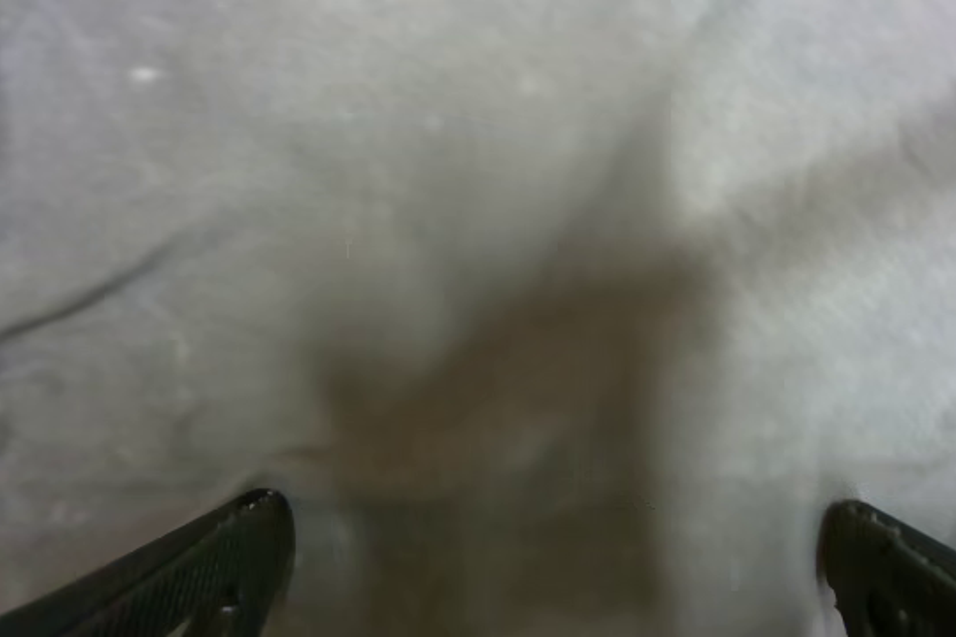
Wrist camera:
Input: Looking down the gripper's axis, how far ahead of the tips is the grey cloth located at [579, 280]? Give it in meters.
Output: Approximately 0.020 meters.
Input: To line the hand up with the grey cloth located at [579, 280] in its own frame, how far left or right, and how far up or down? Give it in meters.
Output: Right by 0.004 meters; up by 0.035 meters.
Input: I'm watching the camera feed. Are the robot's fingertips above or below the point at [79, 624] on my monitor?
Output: Above.
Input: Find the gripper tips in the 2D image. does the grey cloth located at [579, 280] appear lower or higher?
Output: Higher.
